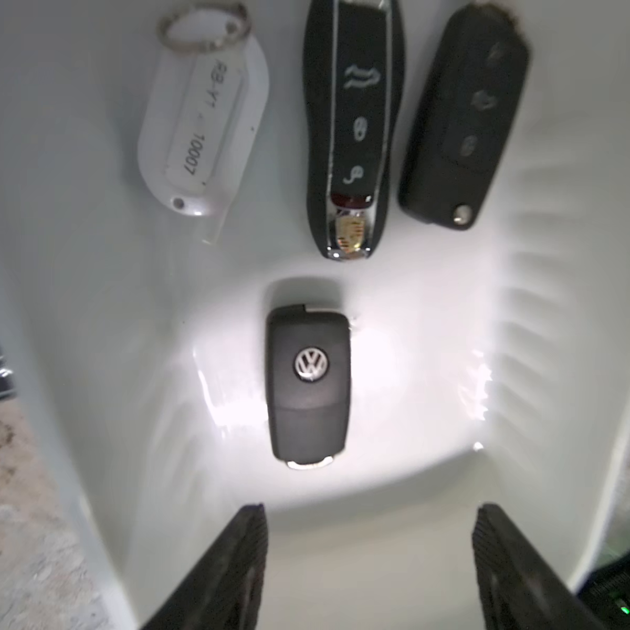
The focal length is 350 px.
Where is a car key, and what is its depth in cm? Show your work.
Location: (354, 40)
Opposite edges: (308, 130), (392, 130)
Size in pixels = 392 − 308 = 84 px
Actual size ≈ 2.7 cm
Distance from the camera = focal length × actual size / size in pixels = 350 × 2.7 / 84 = 11.3 cm
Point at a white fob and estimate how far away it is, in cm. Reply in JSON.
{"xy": [211, 80], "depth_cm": 11.5}
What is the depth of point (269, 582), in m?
0.173
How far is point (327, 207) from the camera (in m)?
0.120
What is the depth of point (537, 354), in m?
0.159
